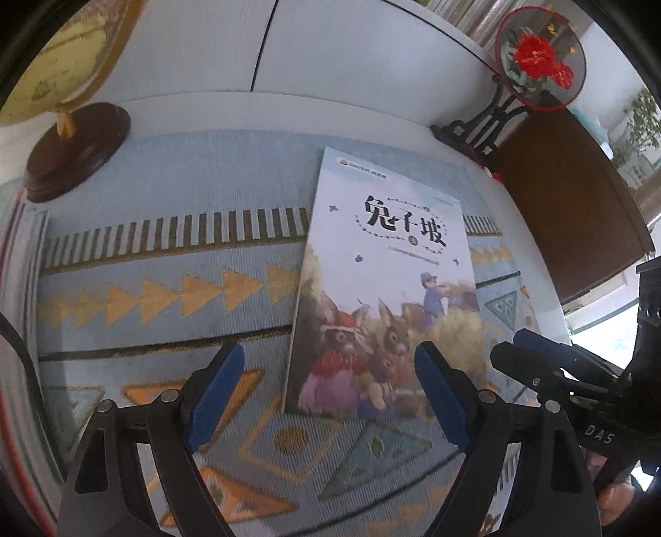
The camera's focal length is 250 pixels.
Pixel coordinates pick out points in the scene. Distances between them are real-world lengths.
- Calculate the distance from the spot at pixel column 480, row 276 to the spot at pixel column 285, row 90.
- 32.8 cm
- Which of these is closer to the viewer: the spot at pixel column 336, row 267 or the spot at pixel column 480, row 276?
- the spot at pixel column 336, row 267
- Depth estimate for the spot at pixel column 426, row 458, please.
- 13.5 cm
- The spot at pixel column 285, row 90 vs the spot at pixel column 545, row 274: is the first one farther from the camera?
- no
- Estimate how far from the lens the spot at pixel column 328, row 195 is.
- 19.7 cm
